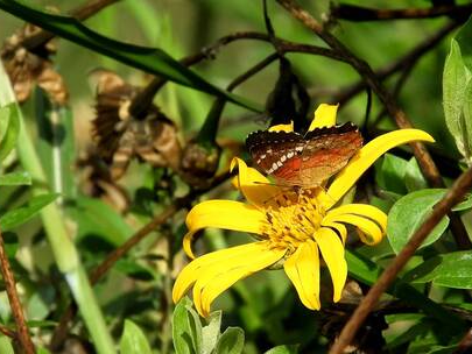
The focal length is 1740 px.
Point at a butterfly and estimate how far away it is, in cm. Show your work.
Position in the image: (304, 154)
Edge pixels: (253, 158), (361, 146)
Size in pixels = √((361 − 253)² + (158 − 146)²) = 109 px
Actual size ≈ 2.8 cm
Depth = focal length × actual size / size in pixels = 1740 × 2.8 / 109 = 44.7 cm
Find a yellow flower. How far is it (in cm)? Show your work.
Position in the image: (287, 226)
Edge pixels: (173, 291), (431, 140)
Size in pixels = √((431 − 173)² + (291 − 140)²) = 299 px
Actual size ≈ 7.5 cm
Depth = focal length × actual size / size in pixels = 1740 × 7.5 / 299 = 43.6 cm
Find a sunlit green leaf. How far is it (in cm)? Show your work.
Position in the image: (455, 94)
Edge pixels: (452, 40), (463, 154)
Size in pixels = √((463 − 452)² + (154 − 40)²) = 115 px
Actual size ≈ 2.8 cm
Depth = focal length × actual size / size in pixels = 1740 × 2.8 / 115 = 42.4 cm
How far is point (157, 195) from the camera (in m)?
0.575
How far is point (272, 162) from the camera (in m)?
0.443
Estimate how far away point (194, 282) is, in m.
0.430
